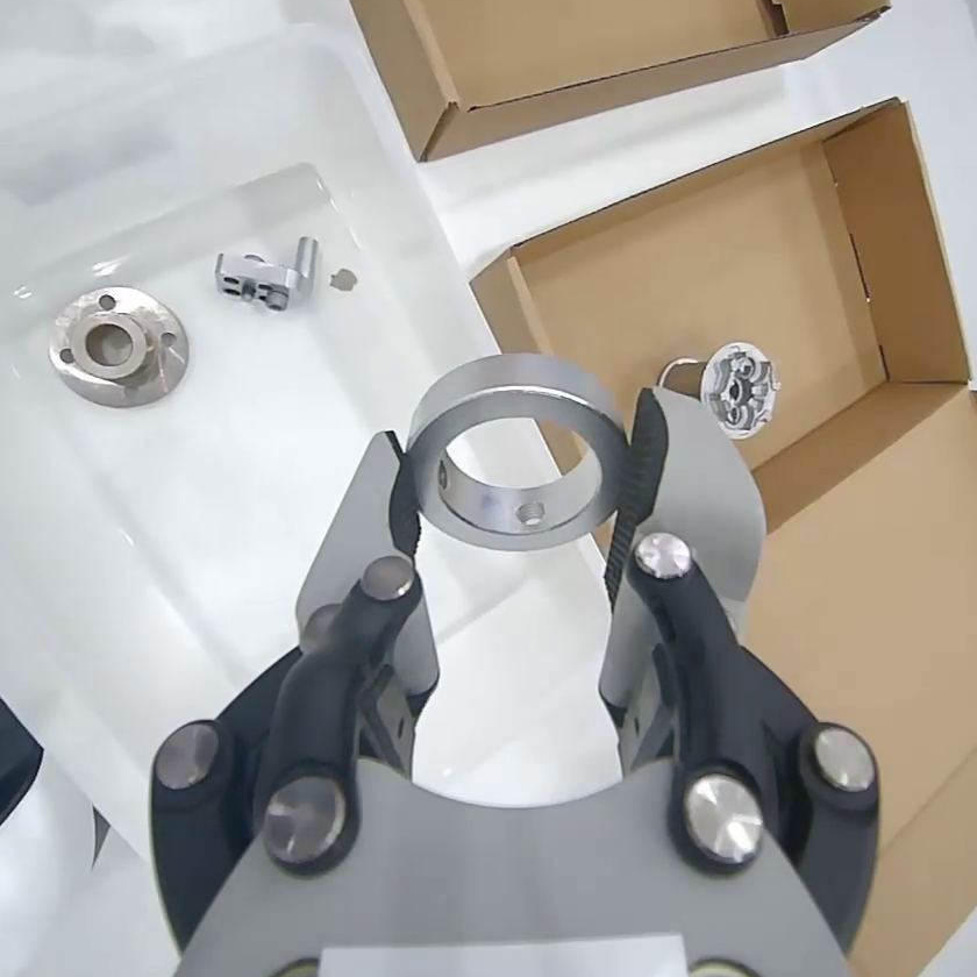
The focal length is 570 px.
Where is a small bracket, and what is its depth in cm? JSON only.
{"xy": [262, 276], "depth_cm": 27.1}
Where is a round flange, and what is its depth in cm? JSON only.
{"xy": [121, 347], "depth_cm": 25.1}
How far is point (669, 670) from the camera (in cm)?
7.9
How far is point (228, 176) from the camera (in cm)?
27.0
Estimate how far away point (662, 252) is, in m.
0.369
